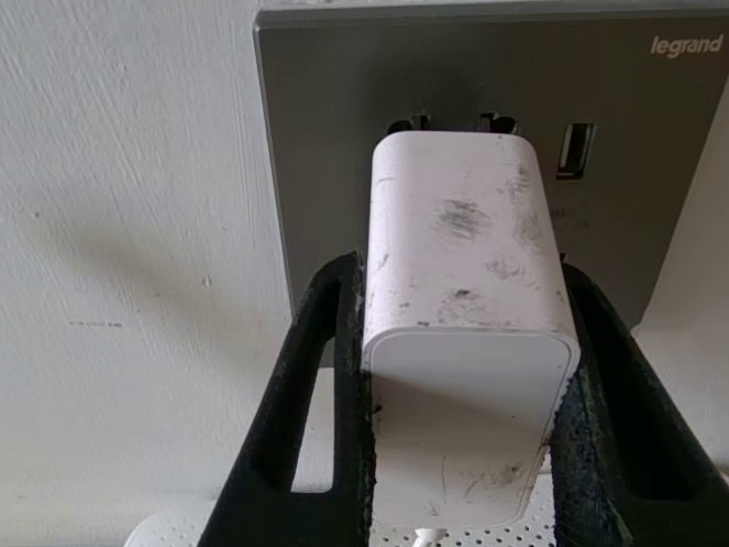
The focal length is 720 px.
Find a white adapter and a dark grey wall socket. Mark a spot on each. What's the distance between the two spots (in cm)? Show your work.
White adapter: pixel (468, 319), depth: about 9.6 cm
Dark grey wall socket: pixel (591, 74), depth: about 13.1 cm
Difference in the image plane: about 5.2 cm
Depth difference = 13.1 - 9.6 = 3.5 cm
Distance = sqrt(difference in the image plane^2 + depth difference^2) = sqrt(5.2^2 + 3.5^2) = 6.3 cm
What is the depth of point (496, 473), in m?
0.118
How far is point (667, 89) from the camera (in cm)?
13.5
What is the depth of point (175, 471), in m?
0.223
